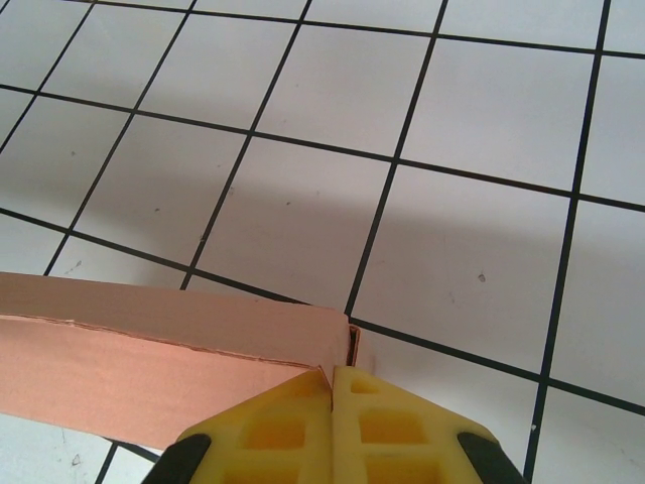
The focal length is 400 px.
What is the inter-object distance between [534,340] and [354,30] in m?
0.234

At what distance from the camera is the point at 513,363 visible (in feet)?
0.632

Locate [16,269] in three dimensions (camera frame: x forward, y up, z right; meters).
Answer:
(0.267, -0.016, -0.207)

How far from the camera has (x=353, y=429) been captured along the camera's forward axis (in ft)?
0.214

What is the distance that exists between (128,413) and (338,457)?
3.46 inches

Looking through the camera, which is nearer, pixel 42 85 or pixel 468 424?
pixel 468 424

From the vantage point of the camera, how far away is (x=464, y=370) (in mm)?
196

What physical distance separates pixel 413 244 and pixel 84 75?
298mm

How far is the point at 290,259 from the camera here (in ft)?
0.763

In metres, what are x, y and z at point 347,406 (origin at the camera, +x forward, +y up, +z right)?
(0.072, -0.029, 0.005)

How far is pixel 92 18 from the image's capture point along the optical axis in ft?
1.126

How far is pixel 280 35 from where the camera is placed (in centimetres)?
29.5

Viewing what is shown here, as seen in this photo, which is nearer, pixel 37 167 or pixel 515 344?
pixel 515 344

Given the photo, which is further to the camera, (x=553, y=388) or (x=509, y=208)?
(x=509, y=208)

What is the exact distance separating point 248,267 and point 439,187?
0.121m

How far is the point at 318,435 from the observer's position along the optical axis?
64mm

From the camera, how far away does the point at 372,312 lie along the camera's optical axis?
21.4cm

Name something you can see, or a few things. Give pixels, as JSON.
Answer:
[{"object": "box", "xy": [151, 353]}]
